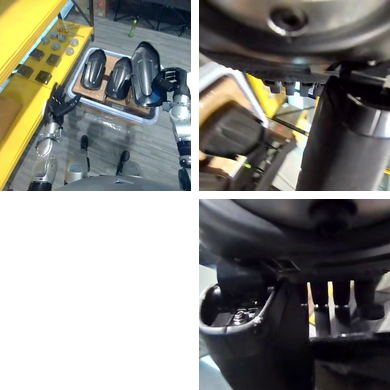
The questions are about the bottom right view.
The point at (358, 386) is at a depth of 7.0 cm.
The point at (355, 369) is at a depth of 7.1 cm.
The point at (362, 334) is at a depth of 7.2 cm.
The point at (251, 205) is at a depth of 5.0 cm.
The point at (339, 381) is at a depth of 8.0 cm.
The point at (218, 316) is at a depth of 7.2 cm.
